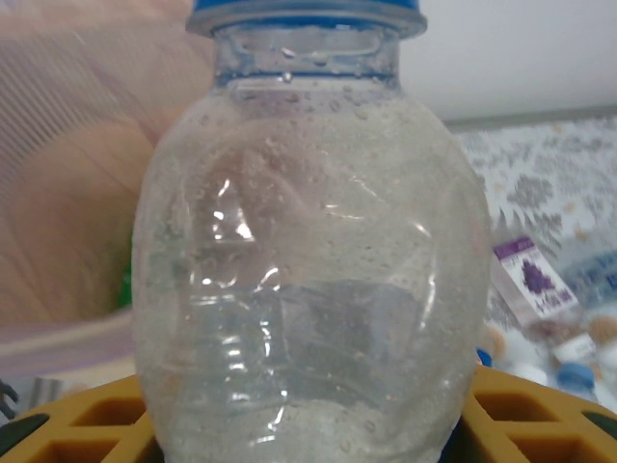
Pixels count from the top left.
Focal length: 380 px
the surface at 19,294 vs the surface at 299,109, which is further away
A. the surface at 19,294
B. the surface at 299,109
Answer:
A. the surface at 19,294
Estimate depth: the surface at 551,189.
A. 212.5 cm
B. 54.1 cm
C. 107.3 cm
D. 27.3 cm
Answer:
B. 54.1 cm
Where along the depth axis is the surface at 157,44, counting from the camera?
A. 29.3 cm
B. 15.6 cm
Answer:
A. 29.3 cm
